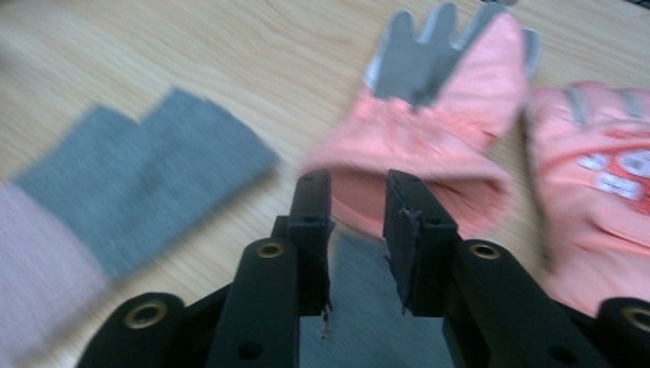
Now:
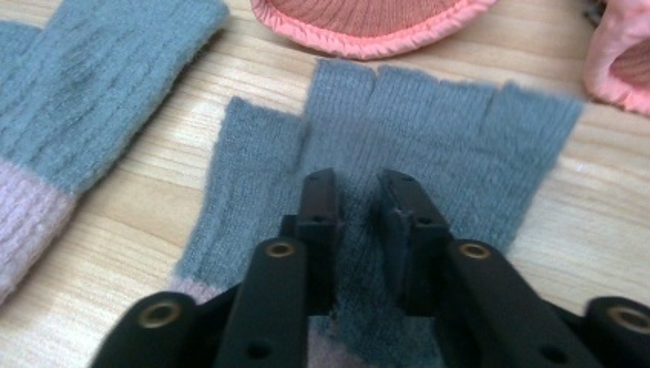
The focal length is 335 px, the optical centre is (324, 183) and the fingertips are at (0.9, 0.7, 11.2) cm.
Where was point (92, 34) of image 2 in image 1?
[172, 145]
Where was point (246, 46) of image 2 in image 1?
[284, 190]
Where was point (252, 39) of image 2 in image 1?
[288, 183]
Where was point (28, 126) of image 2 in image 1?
[102, 214]
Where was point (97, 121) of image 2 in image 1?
[153, 225]
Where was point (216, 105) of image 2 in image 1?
[246, 234]
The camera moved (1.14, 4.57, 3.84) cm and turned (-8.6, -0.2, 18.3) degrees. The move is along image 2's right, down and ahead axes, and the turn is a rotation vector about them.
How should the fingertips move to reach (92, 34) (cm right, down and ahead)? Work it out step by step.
Match in image 1: (172, 145)
Lens distortion: small
Corrected for the turn = (172, 145) rotated by (8.6, 0.2, -18.3) degrees = (158, 145)
Disparity in y = 145 - 34 = 111 px
Pixels from centre = 145 - 183 = -38 px
Depth = (focal length × move down - pixels from centre × move ahead) / disparity = (335 × 4.57 - (-38) × 3.84) / 111 = (1530.95 - (-145.92)) / 111 = 1676.87 / 111 = 15.1 cm
Right of the camera ≈ -10.6 cm
Down from the camera ≈ -6.8 cm
From the fingertips = (right, down, depth) - fingertips = (-10.6, -6.8, 15.1) - (0.9, 0.7, 11.2) = (-11.5, -7.5, 3.9) cm
Is that point where the fingertips would close? no
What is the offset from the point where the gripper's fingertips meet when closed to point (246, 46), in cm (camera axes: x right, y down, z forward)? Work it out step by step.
Match in image 1: (284, 190)
Lens distortion: small
Corrected for the turn = (284, 190) rotated by (8.6, 0.2, -18.3) degrees = (281, 152)
Disparity in y = 152 - 46 = 106 px
Pixels from centre = 152 - 183 = -31 px
Depth = (focal length × move down - pixels from centre × move ahead) / disparity = (335 × 4.57 - (-31) × 3.84) / 106 = (1530.95 - (-119.04)) / 106 = 1649.99 / 106 = 15.6 cm
Right of the camera = (x - centre x) × depth / focal length = (246 - 324) × 15.6 / 335 = -3.6 cm
Down from the camera = (y - centre y) × depth / focal length = (46 - 183) × 15.6 / 335 = -6.4 cm
From the fingertips = (right, down, depth) - fingertips = (-3.6, -6.4, 15.6) - (0.9, 0.7, 11.2) = (-4.5, -7.1, 4.4) cm
Is that point where the fingertips would close? no
